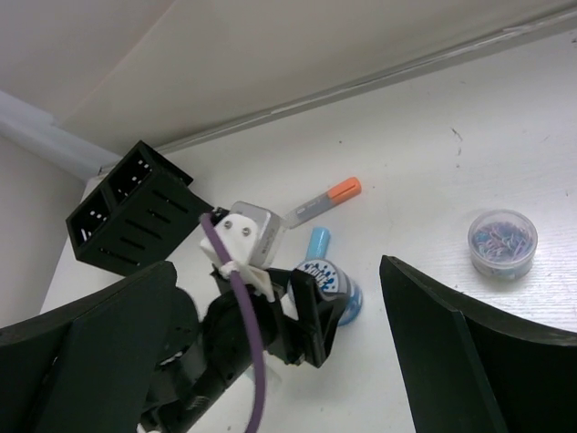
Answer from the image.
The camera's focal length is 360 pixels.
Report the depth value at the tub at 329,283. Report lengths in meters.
The tub at 329,283 sits about 0.383 m away.
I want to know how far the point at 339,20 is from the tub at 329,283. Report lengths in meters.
The distance is about 0.377 m.
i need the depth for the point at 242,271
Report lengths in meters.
The point at 242,271 sits about 0.256 m away.
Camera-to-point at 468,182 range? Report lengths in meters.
Maybe 0.434 m.
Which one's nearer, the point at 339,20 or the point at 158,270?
The point at 158,270 is nearer.
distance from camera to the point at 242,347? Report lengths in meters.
About 0.275 m from the camera.
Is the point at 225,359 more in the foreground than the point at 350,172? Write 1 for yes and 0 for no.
1
